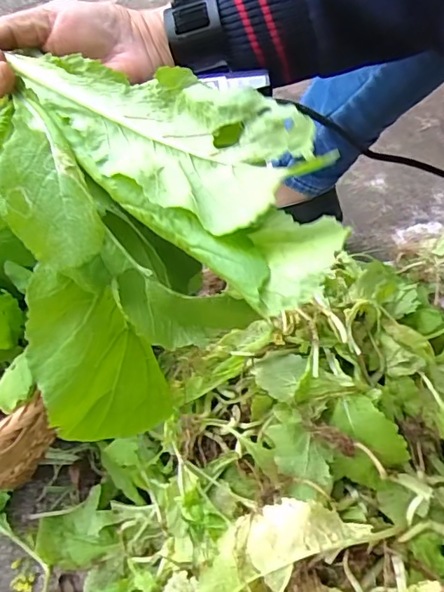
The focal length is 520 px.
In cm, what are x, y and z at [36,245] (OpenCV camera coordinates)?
(-9.1, -2.4, 24.8)

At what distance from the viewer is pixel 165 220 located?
0.230 m

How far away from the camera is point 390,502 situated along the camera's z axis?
436 millimetres

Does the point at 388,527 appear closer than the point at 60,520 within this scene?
Yes

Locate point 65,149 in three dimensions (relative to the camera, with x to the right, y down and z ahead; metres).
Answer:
(-0.083, -0.078, 0.267)

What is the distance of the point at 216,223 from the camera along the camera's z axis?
21.6 centimetres

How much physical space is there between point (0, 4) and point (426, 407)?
5.094 feet

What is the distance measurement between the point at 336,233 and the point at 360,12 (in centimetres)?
17.3

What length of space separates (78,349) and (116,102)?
0.135 m

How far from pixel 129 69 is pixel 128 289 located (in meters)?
0.150

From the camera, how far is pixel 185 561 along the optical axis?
42.6 cm

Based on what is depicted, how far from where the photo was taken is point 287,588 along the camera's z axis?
396 millimetres

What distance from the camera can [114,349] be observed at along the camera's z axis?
0.298 metres

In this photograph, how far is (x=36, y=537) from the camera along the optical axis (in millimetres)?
494

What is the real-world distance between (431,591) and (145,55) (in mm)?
426

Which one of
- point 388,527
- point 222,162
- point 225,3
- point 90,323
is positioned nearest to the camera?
point 222,162

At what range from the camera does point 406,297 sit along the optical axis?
0.579m

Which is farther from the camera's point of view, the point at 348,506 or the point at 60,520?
the point at 60,520

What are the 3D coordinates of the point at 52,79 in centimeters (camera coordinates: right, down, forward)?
(-9.7, -12.4, 28.7)

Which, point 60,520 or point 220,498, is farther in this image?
point 60,520

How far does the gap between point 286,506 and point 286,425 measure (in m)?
0.060

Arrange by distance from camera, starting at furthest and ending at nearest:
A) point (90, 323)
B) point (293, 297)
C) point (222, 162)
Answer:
point (90, 323)
point (222, 162)
point (293, 297)

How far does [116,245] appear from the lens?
0.858 ft
